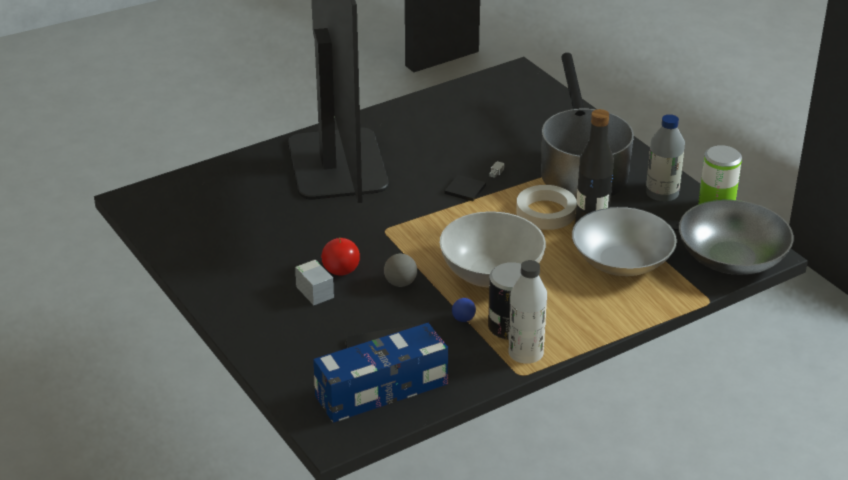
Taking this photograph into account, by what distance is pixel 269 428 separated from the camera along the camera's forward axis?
12.001ft

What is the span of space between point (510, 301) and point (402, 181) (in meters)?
0.509

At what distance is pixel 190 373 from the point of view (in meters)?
3.817

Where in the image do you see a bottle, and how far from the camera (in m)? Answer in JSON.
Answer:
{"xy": [527, 315], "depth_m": 2.428}

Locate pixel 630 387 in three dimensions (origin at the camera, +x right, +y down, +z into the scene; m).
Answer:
(0.504, 0.360, 3.777)

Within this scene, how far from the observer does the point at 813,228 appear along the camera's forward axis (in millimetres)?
4097

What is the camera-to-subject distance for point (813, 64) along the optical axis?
5.053 meters

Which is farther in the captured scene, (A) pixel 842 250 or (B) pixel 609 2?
(B) pixel 609 2

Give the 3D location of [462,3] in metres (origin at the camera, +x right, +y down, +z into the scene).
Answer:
(0.124, -0.759, 4.966)

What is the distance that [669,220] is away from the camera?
110.33 inches

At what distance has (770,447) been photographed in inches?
142.04

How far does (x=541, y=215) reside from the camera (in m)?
2.778

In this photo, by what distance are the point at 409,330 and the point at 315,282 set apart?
0.233 metres

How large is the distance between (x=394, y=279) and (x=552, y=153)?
0.425 metres

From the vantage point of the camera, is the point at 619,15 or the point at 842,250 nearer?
the point at 842,250

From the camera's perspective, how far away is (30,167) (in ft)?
14.953

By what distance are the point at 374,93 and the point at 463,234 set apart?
2.249 meters

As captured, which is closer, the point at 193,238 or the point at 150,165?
the point at 193,238
